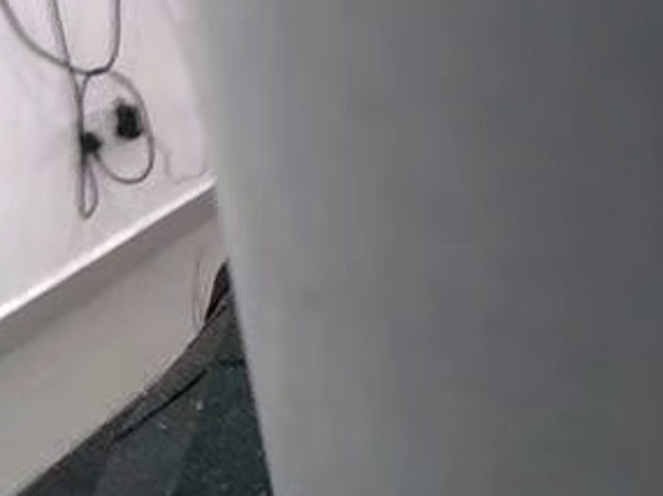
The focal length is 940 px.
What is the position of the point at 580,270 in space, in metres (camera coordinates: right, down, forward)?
(0.012, 0.001, 0.046)

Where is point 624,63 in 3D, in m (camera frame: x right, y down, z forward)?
(0.013, -0.008, 0.039)

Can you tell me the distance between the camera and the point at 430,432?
5.5cm

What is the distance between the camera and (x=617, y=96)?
4.0 centimetres

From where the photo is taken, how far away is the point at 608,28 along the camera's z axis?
1.52 inches

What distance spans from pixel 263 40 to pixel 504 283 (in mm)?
17

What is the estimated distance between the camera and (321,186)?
49mm

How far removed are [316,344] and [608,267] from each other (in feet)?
0.06

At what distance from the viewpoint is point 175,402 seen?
79mm

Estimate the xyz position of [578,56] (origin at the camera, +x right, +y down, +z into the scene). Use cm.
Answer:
(1.1, -0.8, 4.0)

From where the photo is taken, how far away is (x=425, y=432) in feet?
0.18

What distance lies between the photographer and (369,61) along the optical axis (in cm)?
4.4

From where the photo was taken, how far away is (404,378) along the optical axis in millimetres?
53

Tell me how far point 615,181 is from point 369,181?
12 mm

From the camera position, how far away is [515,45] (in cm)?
4.0
